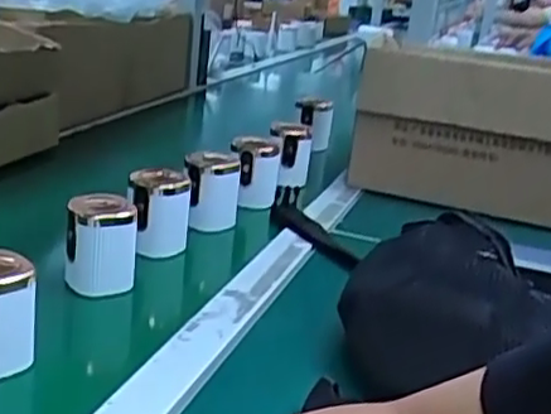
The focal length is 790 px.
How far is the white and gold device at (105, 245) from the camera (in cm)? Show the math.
Opposite edges: (99, 192), (99, 297)
Real size ≈ 8.8 cm
Apparent size = 297 - 192 = 105 px
Depth = focal length * real size / apparent size = 790 * 8.8 / 105 = 66.2 cm
